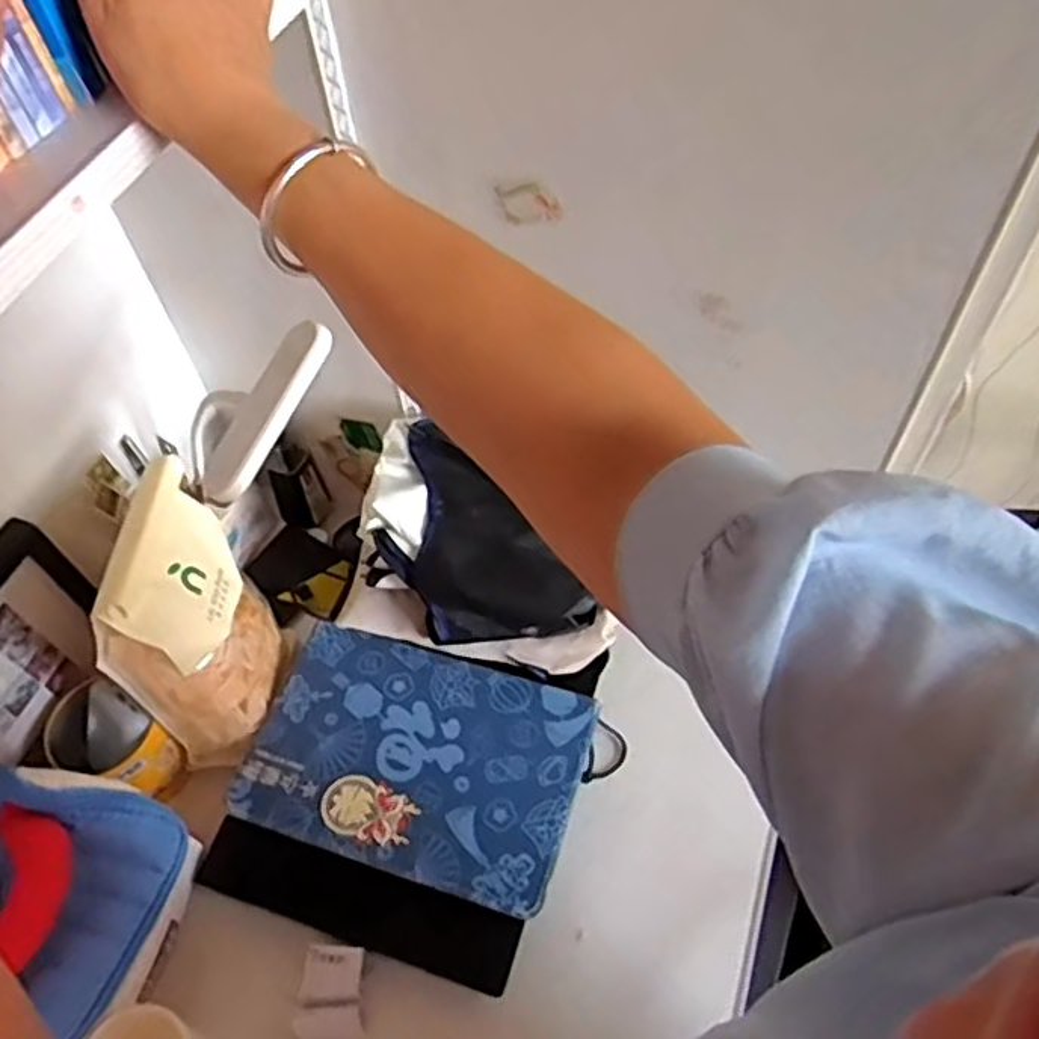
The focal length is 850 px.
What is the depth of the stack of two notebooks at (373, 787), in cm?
71.1
